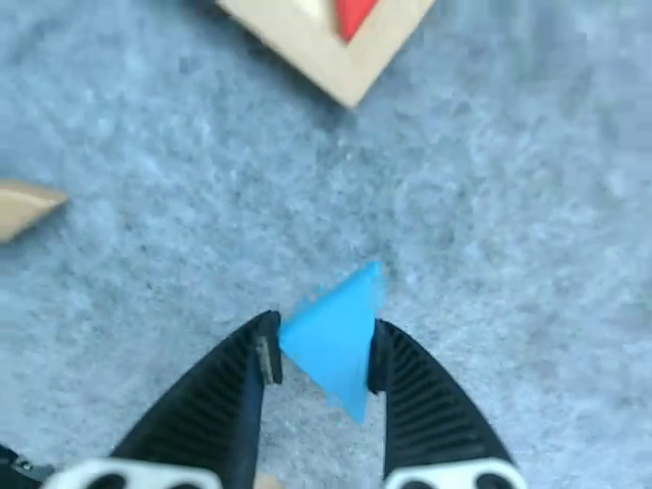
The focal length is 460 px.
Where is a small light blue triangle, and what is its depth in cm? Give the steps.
Position in the image: (327, 338)
Edges: (280, 329), (370, 342)
Size in pixels = √((370 − 280)² + (342 − 329)²) = 91 px
True size ≈ 2.3 cm
Depth = focal length × true size ÷ size in pixels = 460 × 2.3 ÷ 91 = 11.6 cm
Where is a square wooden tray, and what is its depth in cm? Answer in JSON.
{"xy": [297, 28], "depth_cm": 9.8}
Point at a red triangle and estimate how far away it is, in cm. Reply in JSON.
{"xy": [351, 20], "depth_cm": 9.7}
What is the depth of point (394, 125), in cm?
11.6
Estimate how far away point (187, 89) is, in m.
0.112
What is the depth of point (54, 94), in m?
0.114
